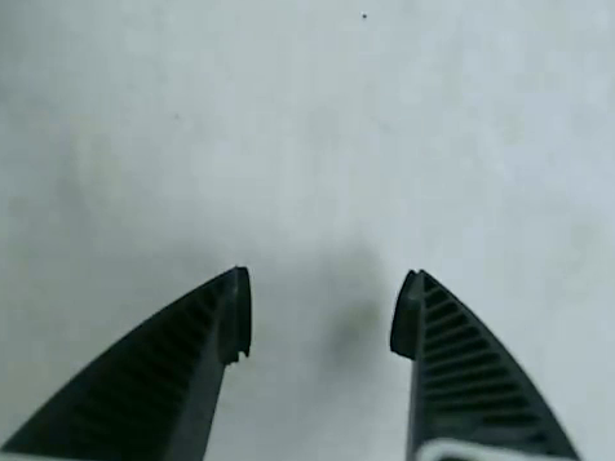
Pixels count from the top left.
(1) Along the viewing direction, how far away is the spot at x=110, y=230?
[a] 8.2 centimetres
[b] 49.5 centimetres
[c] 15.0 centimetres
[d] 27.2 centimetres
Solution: c
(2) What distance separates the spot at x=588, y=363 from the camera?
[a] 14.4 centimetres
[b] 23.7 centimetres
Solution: a
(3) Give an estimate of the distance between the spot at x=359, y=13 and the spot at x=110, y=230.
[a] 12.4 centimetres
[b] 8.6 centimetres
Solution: b
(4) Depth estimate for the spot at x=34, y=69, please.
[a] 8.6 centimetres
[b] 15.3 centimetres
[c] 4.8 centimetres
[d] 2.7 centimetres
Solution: b
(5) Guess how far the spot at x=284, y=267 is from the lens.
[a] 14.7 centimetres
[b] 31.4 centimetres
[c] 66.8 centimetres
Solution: a
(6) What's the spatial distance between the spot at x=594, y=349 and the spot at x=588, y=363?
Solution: 0.4 centimetres
